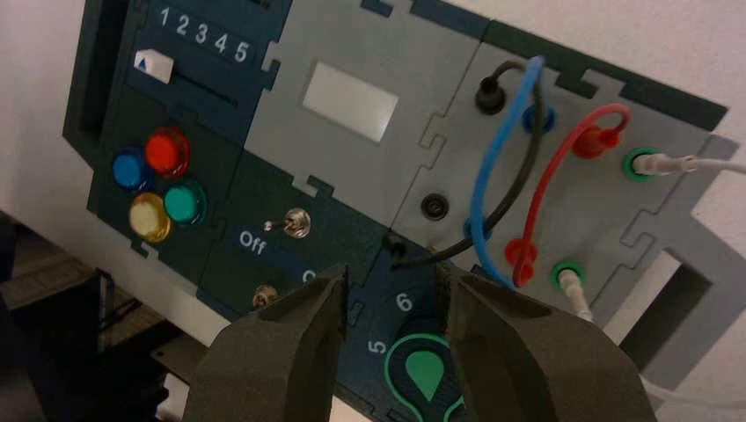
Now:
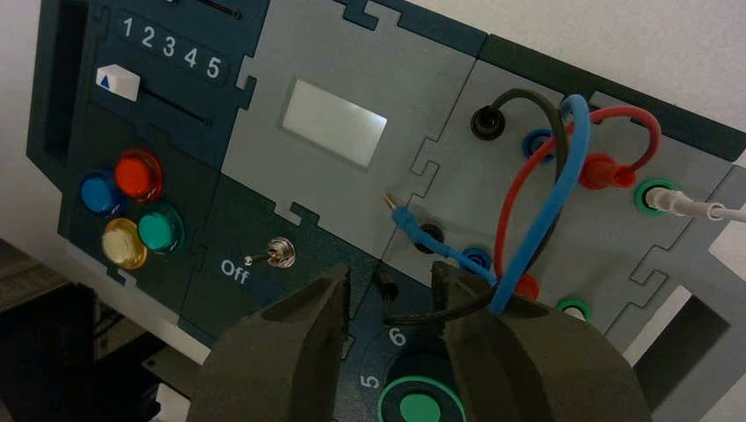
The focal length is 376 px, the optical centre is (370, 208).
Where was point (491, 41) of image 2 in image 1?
[493, 26]
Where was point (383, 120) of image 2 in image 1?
[395, 98]
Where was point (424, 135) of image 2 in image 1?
[432, 111]
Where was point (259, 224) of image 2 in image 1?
[278, 196]
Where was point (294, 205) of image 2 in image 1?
[310, 178]
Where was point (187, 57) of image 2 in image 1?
[218, 43]
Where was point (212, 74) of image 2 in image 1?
[239, 58]
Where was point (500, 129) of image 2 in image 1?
[501, 103]
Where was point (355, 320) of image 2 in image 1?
[365, 287]
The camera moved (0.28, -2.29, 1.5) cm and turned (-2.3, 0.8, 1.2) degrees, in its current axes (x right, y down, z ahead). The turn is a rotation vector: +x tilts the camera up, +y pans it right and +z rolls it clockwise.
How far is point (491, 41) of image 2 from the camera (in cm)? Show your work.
Same point in image 1: (493, 26)
Lens distortion: small
Corrected for the turn = (493, 26) rotated by (2.3, -0.8, -1.2) degrees = (486, 5)
Parallax in y = 5 − 41 = -36 px
Pixels from centre = 5 − 208 = -203 px
Depth = (focal length × move down − pixels from centre × move ahead) ÷ parallax = (376 × (-2.29) − (-203) × 1.5) ÷ (-36) = (-861.04 − (-304.5)) ÷ (-36) = -556.54 ÷ (-36) = 15.5 cm
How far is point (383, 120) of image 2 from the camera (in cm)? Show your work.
Same point in image 1: (395, 98)
Lens distortion: small
Corrected for the turn = (395, 98) rotated by (2.3, -0.8, -1.2) degrees = (388, 81)
Parallax in y = 81 − 120 = -39 px
Pixels from centre = 81 − 208 = -127 px
Depth = (focal length × move down − pixels from centre × move ahead) ÷ parallax = (376 × (-2.29) − (-127) × 1.5) ÷ (-39) = (-861.04 − (-190.5)) ÷ (-39) = -670.54 ÷ (-39) = 17.2 cm
